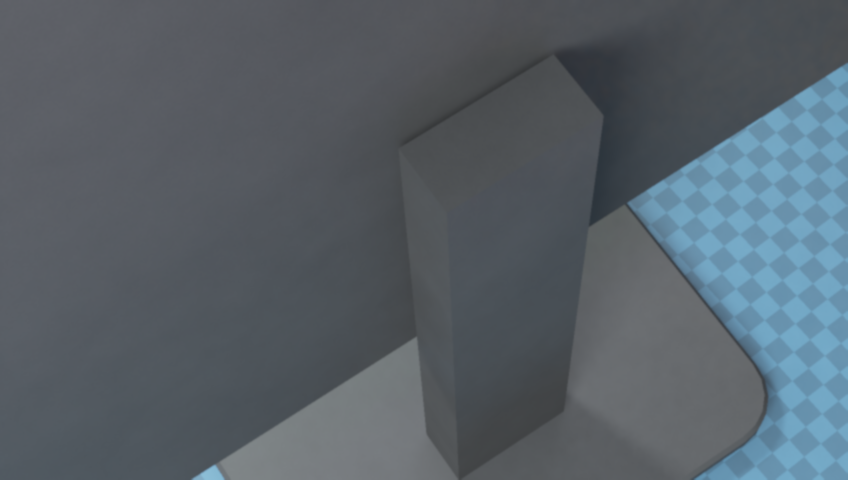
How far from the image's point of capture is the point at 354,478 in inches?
29.11

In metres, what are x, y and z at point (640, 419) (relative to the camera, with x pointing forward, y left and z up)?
(0.746, -0.093, -0.077)

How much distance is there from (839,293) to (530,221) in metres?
0.288

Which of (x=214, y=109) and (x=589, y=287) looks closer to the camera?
(x=214, y=109)

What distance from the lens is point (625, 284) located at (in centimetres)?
77.2

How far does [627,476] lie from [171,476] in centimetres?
21.7

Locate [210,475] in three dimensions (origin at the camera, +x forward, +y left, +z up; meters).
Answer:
(0.752, 0.093, -0.102)

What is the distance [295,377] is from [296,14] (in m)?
0.218

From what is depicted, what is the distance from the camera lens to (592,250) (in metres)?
0.779

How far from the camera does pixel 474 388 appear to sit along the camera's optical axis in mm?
643

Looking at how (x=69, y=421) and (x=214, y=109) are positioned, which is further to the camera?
(x=69, y=421)

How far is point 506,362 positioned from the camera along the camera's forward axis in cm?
64.1

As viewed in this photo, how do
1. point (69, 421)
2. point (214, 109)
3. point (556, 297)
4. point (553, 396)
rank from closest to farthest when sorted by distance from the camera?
point (214, 109), point (69, 421), point (556, 297), point (553, 396)

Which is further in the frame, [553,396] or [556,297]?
[553,396]

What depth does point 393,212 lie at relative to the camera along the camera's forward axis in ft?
1.768

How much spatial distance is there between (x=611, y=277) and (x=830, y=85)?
14.9cm

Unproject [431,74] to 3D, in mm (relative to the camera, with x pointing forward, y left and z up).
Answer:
(478, -2, 46)

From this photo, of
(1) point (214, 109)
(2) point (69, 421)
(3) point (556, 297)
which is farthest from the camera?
(3) point (556, 297)

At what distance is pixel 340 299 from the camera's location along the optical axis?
57.0 centimetres

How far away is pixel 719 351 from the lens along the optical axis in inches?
29.83

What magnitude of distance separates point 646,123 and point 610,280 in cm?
17.6

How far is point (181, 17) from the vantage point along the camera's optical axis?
0.384 metres

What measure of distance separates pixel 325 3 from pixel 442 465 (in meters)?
0.361
